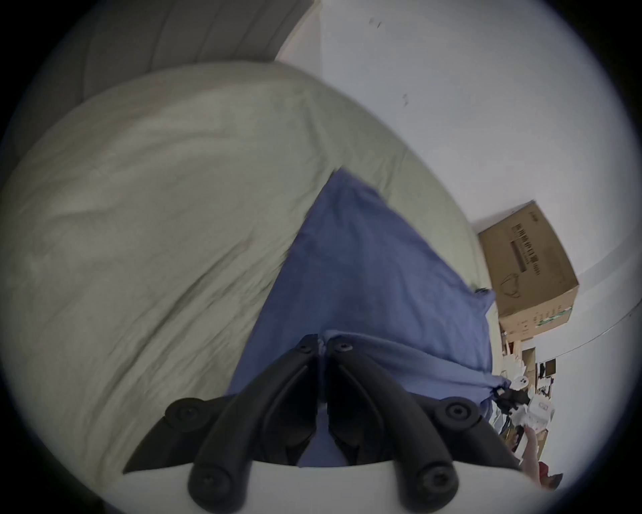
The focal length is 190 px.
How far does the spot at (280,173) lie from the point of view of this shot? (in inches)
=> 7.9 in
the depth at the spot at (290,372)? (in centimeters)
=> 6.9 cm
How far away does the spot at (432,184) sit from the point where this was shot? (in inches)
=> 25.0 in
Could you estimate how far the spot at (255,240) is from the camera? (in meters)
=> 0.153 m
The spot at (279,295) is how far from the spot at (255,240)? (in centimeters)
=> 5.0 cm
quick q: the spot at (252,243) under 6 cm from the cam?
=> no
